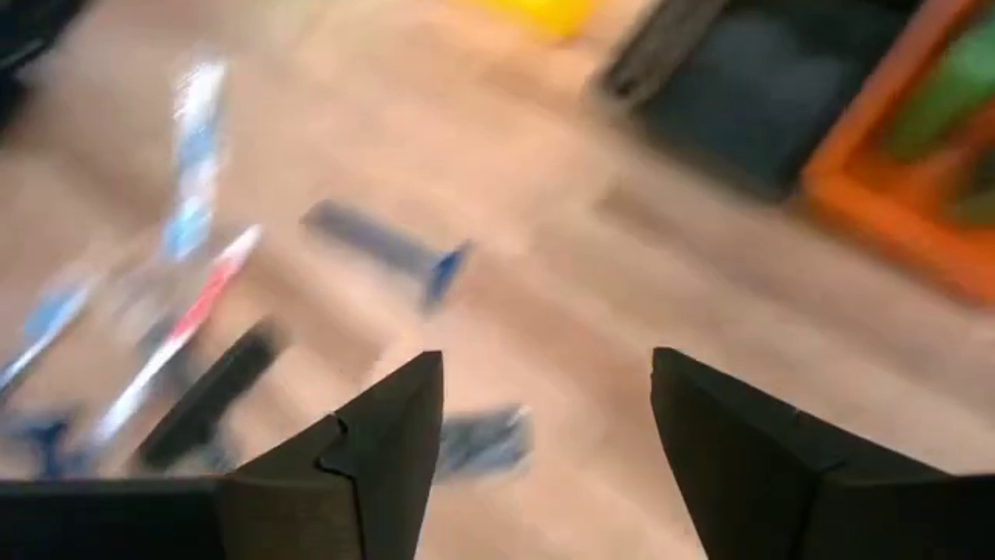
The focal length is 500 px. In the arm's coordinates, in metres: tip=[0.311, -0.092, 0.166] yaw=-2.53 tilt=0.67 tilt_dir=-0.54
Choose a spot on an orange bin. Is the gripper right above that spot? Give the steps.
Orange bin: at (938, 246)
Going straight down, the gripper lands at: (626, 388)
Gap right in the picture ≈ 0.133 m
Gap up in the picture ≈ 0.054 m
Picture right, in the arm's axes = (cos(yaw), sin(yaw)) = (cos(-2.53), sin(-2.53)) = (-0.819, -0.574)
Picture up, in the arm's axes = (-sin(yaw), cos(yaw)) = (0.574, -0.819)
Move = gap right × picture right + gap up × picture up = 0.133 × (-0.819, -0.574) + 0.054 × (0.574, -0.819) = (-0.078, -0.121) m
Goal = tip + move = (0.311, -0.092) + (-0.078, -0.121) = (0.233, -0.213) m
Distance to move = √((-0.078)² + (-0.121)²) = 0.144 m
Lined up (within 0.02 m)? 0.144 ≥ 0.02, so no
